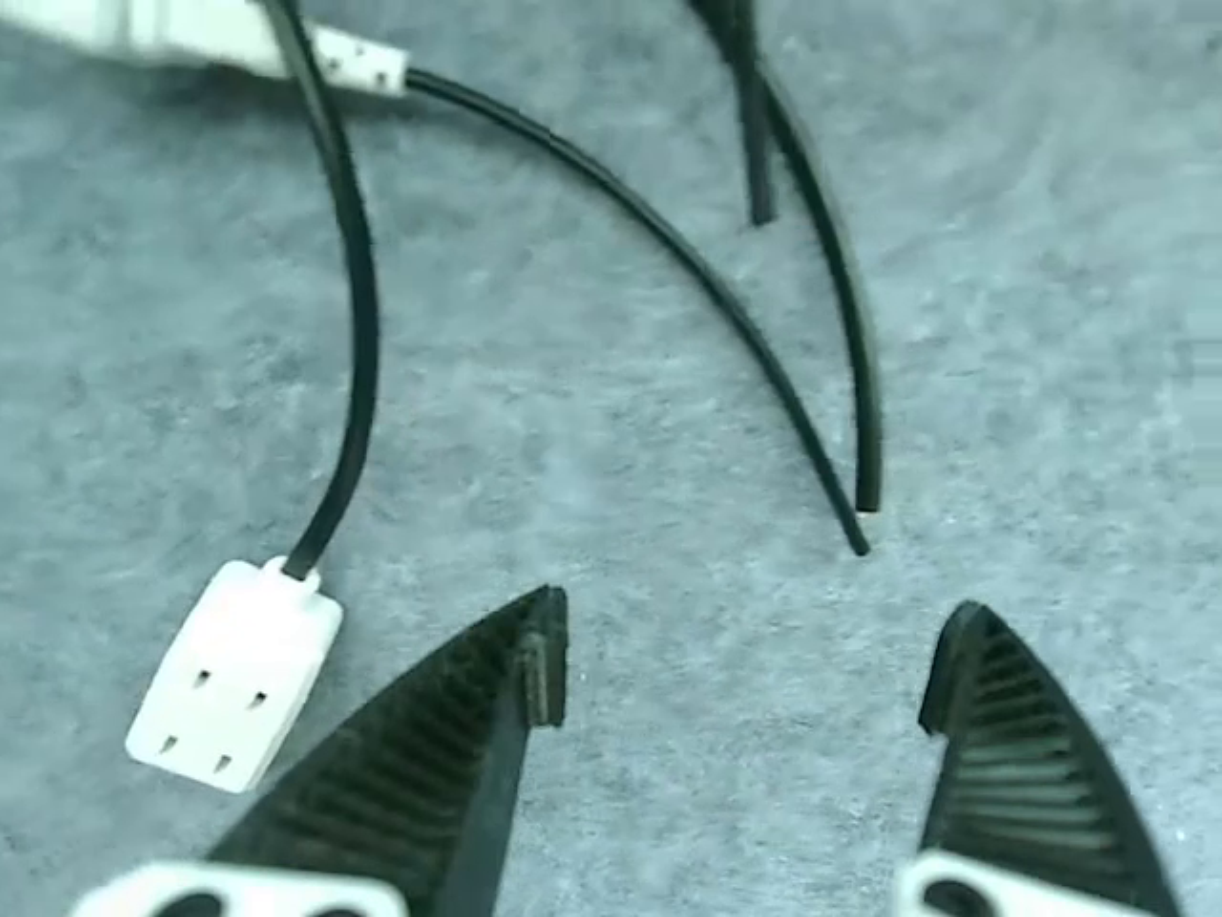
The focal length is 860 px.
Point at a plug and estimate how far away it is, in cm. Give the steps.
Position in the image: (235, 677)
Opposite edges: (172, 640), (302, 705)
Apparent size = √((302 − 172)² + (705 − 640)²) = 145 px
Real size ≈ 2.9 cm
Distance from the camera = focal length × real size ÷ apparent size = 860 × 2.9 ÷ 145 = 17.2 cm
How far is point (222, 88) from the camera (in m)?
0.15
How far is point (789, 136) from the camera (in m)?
0.15
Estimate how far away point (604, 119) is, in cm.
15.5
